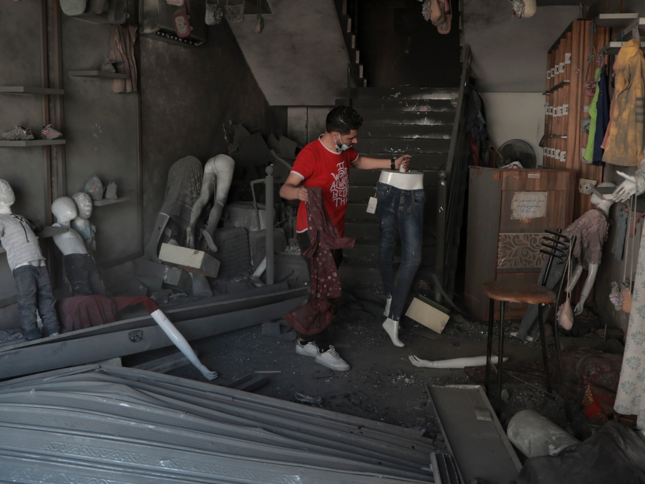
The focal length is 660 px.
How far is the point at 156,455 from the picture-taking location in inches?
106

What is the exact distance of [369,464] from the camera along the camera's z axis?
2.78 m

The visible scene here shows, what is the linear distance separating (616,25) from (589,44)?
1.55m

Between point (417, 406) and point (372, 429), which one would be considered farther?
point (417, 406)

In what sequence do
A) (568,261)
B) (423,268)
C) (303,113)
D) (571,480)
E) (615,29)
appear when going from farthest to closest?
(303,113)
(423,268)
(615,29)
(568,261)
(571,480)

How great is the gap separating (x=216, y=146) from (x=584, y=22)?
14.3 feet

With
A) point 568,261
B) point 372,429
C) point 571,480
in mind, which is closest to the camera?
point 571,480

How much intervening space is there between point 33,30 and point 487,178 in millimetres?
3803

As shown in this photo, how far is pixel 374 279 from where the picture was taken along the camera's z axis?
6.44m

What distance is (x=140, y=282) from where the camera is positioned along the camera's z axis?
650cm

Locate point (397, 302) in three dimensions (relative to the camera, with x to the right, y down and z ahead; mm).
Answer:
(551, 448, 4886)

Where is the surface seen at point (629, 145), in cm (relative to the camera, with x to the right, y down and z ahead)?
(173, -54, 379)

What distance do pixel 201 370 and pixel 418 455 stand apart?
1.65 meters

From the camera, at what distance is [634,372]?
3.16 meters

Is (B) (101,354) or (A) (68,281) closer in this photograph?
(B) (101,354)

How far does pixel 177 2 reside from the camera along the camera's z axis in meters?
4.76

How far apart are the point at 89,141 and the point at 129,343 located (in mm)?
2316

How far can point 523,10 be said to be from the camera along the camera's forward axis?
3.87 meters

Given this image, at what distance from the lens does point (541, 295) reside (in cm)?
357

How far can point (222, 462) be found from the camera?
2.66 metres

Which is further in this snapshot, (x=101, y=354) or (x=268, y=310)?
(x=268, y=310)

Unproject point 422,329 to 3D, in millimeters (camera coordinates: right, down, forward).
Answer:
(806, 712, 5390)

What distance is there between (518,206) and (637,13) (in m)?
1.77
